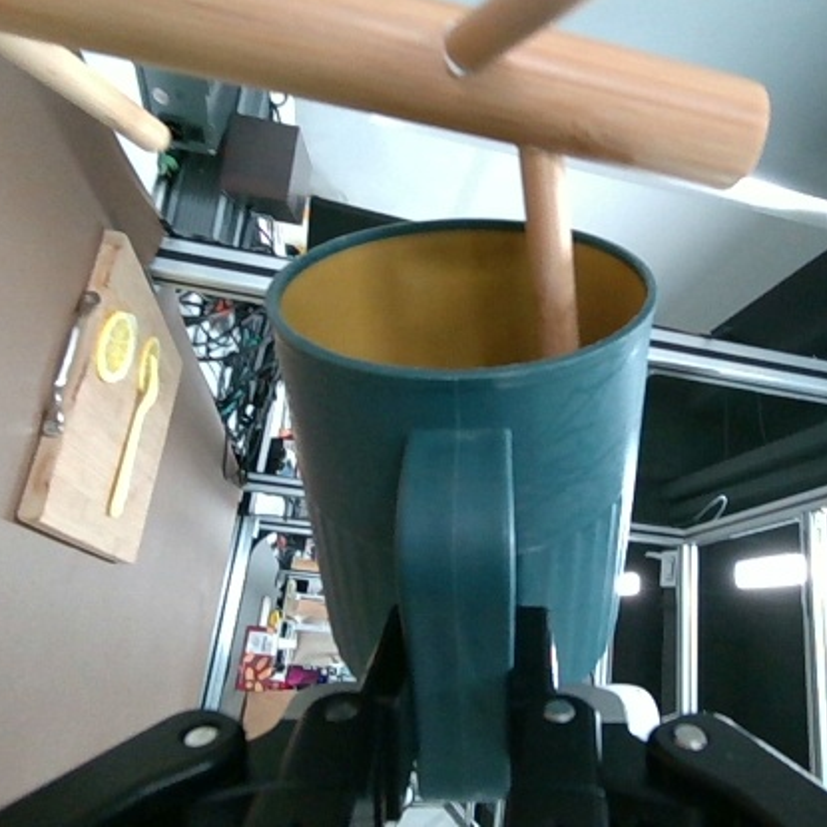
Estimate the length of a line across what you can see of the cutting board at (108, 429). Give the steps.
Actual size ~ 24.2 cm
Edge pixels: (74, 544), (150, 290)
Apparent size = sqrt((150 - 74)**2 + (544 - 290)**2) = 265 px
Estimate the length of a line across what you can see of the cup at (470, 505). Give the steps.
Actual size ~ 6.9 cm
Edge pixels: (315, 537), (634, 473)
Apparent size = sqrt((634 - 315)**2 + (537 - 473)**2) = 325 px
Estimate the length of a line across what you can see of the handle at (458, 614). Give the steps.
Actual size ~ 1.8 cm
Edge pixels: (401, 614), (513, 614)
Apparent size = 513 - 401 = 112 px
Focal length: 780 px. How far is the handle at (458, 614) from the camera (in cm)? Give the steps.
Depth = focal length * actual size / apparent size = 780 * 1.8 / 112 = 12.5 cm
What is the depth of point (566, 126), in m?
0.154
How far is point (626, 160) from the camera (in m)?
0.161
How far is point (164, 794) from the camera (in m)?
0.098
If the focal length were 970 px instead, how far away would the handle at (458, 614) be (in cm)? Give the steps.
Depth = focal length * actual size / apparent size = 970 * 1.8 / 112 = 15.6 cm
